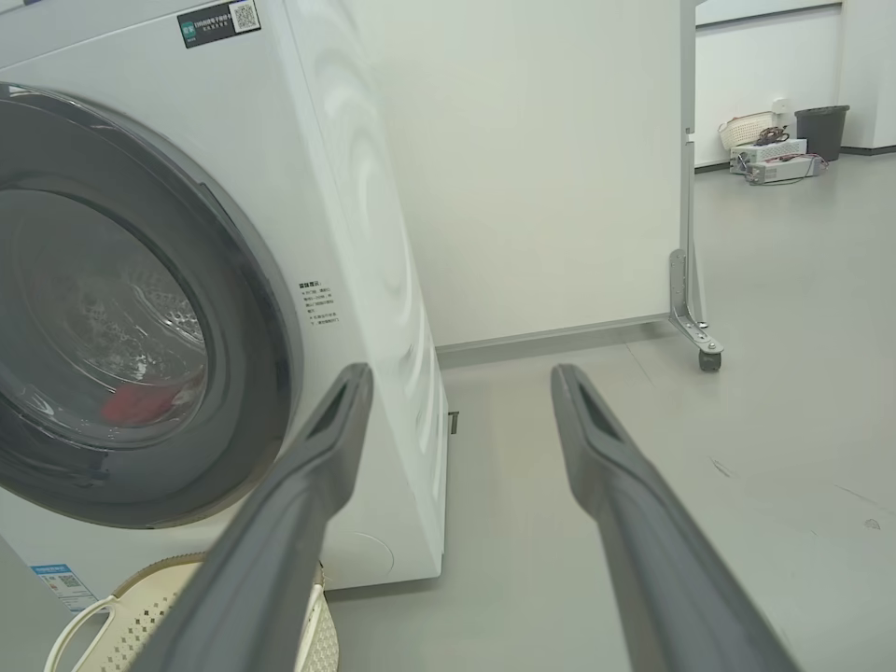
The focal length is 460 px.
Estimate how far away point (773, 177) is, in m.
2.287
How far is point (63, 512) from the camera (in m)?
0.520
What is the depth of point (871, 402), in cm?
81.5
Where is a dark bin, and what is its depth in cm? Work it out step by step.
Location: (821, 130)
Edges: (821, 107), (826, 163)
Apparent size = √((826 - 821)² + (163 - 107)²) = 56 px
Real size ≈ 28.3 cm
Depth = focal length · real size / apparent size = 460 · 28.3 / 56 = 232.5 cm
